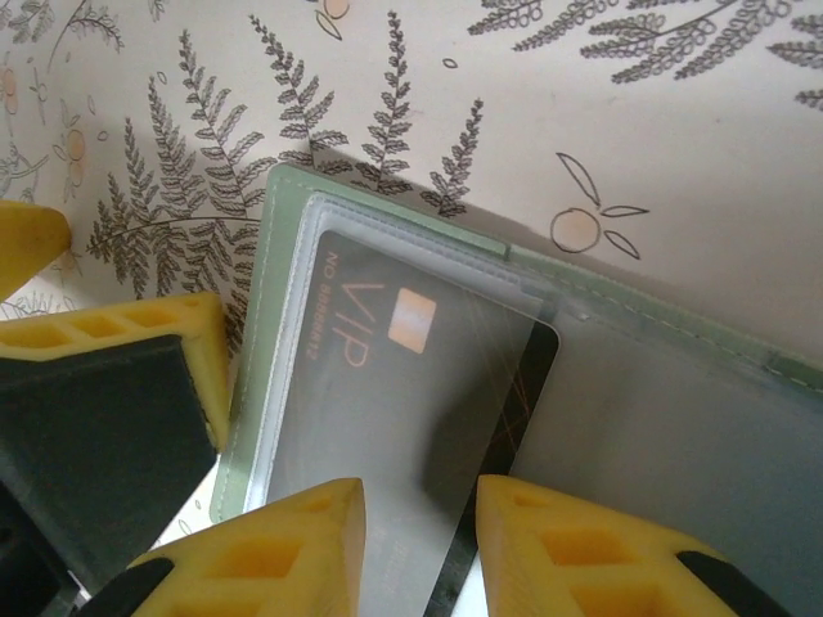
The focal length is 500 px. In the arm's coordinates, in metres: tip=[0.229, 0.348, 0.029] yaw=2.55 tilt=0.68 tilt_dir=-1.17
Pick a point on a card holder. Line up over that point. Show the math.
Card holder: at (669, 426)
Where the gripper would land: (453, 476)
Error right in the picture ≈ 0.039 m
Error up in the picture ≈ 0.017 m
Picture right, in the arm's axes = (cos(yaw), sin(yaw)) = (cos(2.55), sin(2.55)) = (-0.830, 0.558)
Picture up, in the arm's axes = (-sin(yaw), cos(yaw)) = (-0.558, -0.830)
Move = error right × picture right + error up × picture up = 0.039 × (-0.830, 0.558) + 0.017 × (-0.558, -0.830) = (-0.042, 0.008) m
Target = tip + move = (0.229, 0.348) + (-0.042, 0.008) = (0.187, 0.356) m
Distance to move = √((-0.042)² + 0.008²) = 0.043 m
Lined up to begin with (within 0.02 m)? 0.043 ≥ 0.02, so no
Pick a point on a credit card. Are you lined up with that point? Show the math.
Credit card: at (412, 348)
Where the gripper would land: (453, 476)
Error right in the picture ≈ -0.009 m
Error up in the picture ≈ 0.026 m
Picture right, in the arm's axes = (cos(yaw), sin(yaw)) = (cos(2.55), sin(2.55)) = (-0.830, 0.558)
Picture up, in the arm's axes = (-sin(yaw), cos(yaw)) = (-0.558, -0.830)
Move = error right × picture right + error up × picture up = -0.009 × (-0.830, 0.558) + 0.026 × (-0.558, -0.830) = (-0.007, -0.027) m
Target = tip + move = (0.229, 0.348) + (-0.007, -0.027) = (0.222, 0.321) m
Distance to move = √((-0.007)² + (-0.027)²) = 0.028 m
Lined up (within 0.02 m)? 0.028 ≥ 0.02, so no
